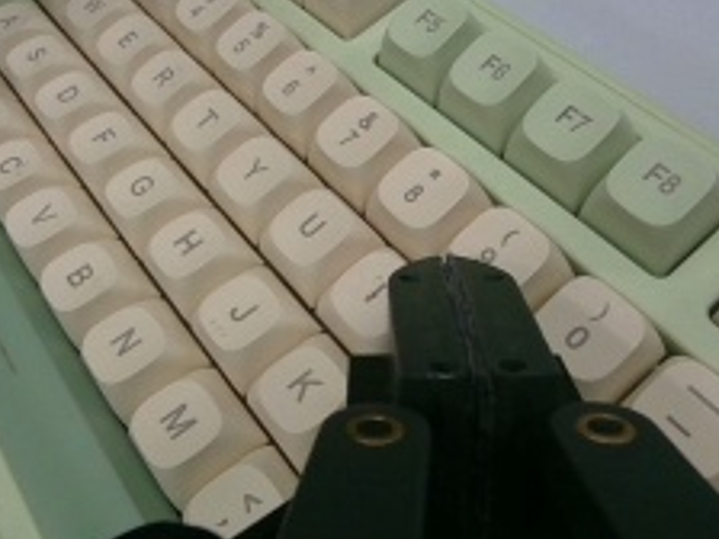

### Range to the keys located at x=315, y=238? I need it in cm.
12.5 centimeters.

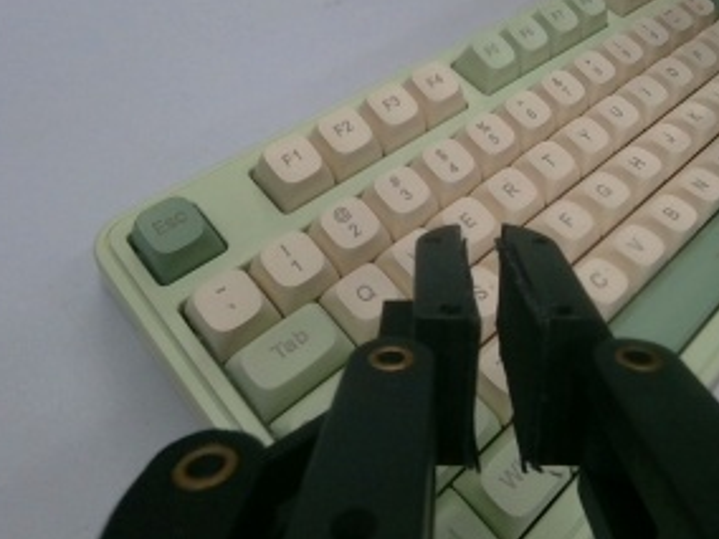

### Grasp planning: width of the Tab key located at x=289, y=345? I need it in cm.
1.7 centimeters.

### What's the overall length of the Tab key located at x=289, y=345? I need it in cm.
2.6 centimeters.

